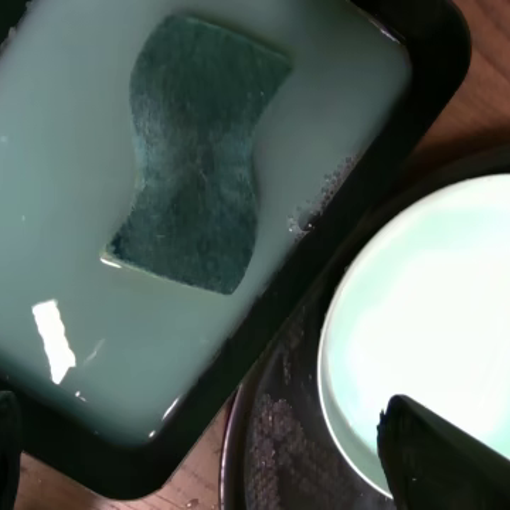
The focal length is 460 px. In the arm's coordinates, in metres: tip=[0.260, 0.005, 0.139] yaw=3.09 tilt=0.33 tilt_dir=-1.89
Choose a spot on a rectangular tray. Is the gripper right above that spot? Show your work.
Rectangular tray: pixel (123, 473)
Spot straight below the gripper: (175, 281)
Gap right in the image: about -0.028 m
Gap up in the image: about -0.102 m
Image right, in the arm's axes = (cos(yaw), sin(yaw)) = (cos(3.09), sin(3.09)) = (-0.999, 0.052)
Image up, in the arm's axes = (-sin(yaw), cos(yaw)) = (-0.052, -0.999)
Move = gap right * image right + gap up * image up = -0.028 * (-0.999, 0.052) + (-0.102) * (-0.052, -0.999) = (0.033, 0.100) m
Goal = tip + move = (0.260, 0.005) + (0.033, 0.100) = (0.293, 0.105) m
Distance to move = sqrt(0.033^2 + 0.100^2) = 0.105 m
Lined up (within 0.02 m)? 0.105 >= 0.02, so no
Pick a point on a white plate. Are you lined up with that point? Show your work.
White plate: pixel (492, 291)
Spot straight below the gripper: (175, 281)
Gap right in the image: about 0.174 m
Gap up in the image: about -0.007 m
Image right, in the arm's axes = (cos(yaw), sin(yaw)) = (cos(3.09), sin(3.09)) = (-0.999, 0.052)
Image up, in the arm's axes = (-sin(yaw), cos(yaw)) = (-0.052, -0.999)
Move = gap right * image right + gap up * image up = 0.174 * (-0.999, 0.052) + (-0.007) * (-0.052, -0.999) = (-0.173, 0.016) m
Goal = tip + move = (0.260, 0.005) + (-0.173, 0.016) = (0.087, 0.021) m
Distance to move = sqrt((-0.173)^2 + 0.016^2) = 0.174 m
Lined up (within 0.02 m)? 0.174 >= 0.02, so no
